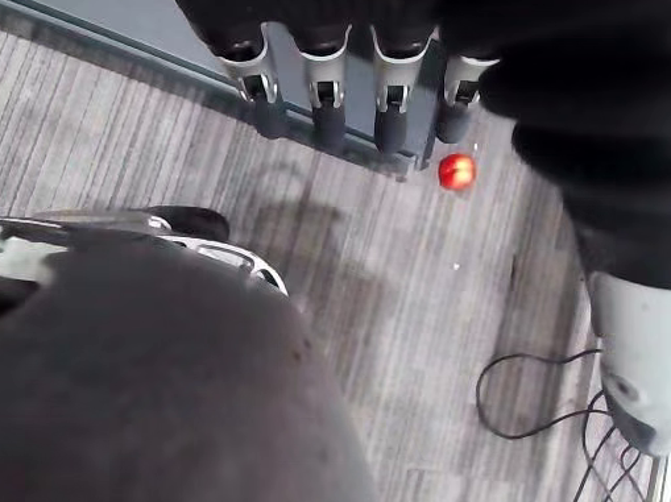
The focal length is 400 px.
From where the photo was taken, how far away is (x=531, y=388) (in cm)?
69.1

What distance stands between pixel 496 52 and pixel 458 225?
2.072 feet

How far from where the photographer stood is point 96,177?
53.6cm

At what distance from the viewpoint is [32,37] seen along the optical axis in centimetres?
51.4

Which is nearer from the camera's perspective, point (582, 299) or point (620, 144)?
point (620, 144)

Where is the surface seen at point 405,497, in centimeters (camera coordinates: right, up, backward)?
(11.2, -38.8, -63.9)

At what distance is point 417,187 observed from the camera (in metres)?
0.653

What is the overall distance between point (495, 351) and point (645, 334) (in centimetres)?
64.2

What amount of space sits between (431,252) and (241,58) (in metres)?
0.574

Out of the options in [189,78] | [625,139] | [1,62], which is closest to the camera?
[625,139]

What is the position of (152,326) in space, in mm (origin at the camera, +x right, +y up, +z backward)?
(-58, -24, -136)

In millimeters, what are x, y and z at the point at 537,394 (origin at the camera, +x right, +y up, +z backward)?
(360, -256, -693)

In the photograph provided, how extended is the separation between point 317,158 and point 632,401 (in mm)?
548

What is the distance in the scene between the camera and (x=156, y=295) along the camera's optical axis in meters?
0.152

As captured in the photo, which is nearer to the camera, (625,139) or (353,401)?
(625,139)

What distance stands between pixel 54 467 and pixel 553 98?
11.4 centimetres

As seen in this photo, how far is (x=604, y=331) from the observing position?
97 mm

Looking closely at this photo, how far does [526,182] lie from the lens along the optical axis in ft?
2.302

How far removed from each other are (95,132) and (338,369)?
1.493ft

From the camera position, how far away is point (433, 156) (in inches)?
26.06

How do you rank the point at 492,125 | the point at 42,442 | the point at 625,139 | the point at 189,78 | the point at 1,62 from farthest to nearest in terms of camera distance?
the point at 492,125
the point at 1,62
the point at 189,78
the point at 42,442
the point at 625,139

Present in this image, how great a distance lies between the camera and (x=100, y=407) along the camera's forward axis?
10.0 centimetres

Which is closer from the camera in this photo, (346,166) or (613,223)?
(613,223)
